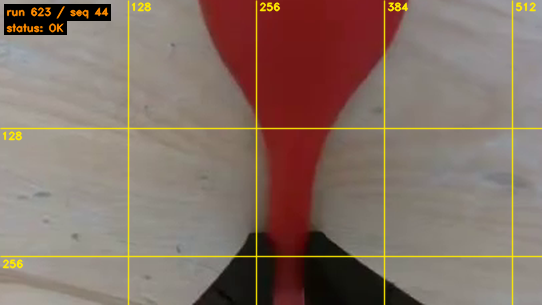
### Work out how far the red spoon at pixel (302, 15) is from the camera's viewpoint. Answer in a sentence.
The distance between the camera and the red spoon at pixel (302, 15) comes out to 3.5 inches.

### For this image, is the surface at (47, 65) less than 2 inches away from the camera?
No.

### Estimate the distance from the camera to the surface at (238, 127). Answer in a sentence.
The surface at (238, 127) is at a depth of 4.0 inches.

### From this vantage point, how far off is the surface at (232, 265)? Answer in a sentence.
In camera coordinates, the surface at (232, 265) has a depth of 3.3 inches.

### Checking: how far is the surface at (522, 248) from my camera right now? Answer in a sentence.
Looking through the camera, the surface at (522, 248) is about 4.2 inches away.

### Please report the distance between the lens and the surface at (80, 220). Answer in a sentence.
The camera sees the surface at (80, 220) at a depth of 4.0 inches.

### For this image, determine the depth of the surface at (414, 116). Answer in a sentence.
The surface at (414, 116) has a depth from the camera of 3.8 inches.

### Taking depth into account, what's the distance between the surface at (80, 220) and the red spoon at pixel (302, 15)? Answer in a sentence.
The distance from the surface at (80, 220) to the red spoon at pixel (302, 15) is 2.8 inches.

